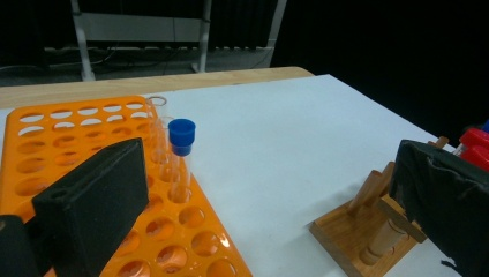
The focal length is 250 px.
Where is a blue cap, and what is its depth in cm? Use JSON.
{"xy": [180, 126], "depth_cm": 15.1}
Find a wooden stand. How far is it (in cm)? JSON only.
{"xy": [367, 246], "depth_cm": 21.2}
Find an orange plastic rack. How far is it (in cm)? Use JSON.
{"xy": [177, 244], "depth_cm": 16.1}
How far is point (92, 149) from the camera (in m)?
0.213
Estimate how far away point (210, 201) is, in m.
0.251
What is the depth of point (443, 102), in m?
0.851
